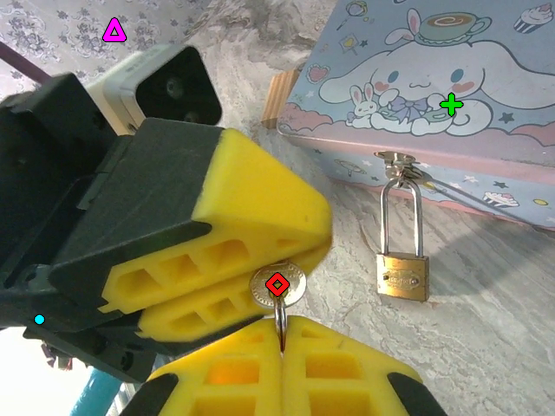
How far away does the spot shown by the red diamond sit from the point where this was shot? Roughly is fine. About 9 centimetres.
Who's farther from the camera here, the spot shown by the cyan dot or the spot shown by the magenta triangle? The spot shown by the magenta triangle.
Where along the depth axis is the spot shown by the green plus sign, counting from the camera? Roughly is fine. About 17 centimetres.
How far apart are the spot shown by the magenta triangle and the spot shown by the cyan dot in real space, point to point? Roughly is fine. About 61 centimetres.
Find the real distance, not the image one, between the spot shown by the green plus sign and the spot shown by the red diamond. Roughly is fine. About 13 centimetres.
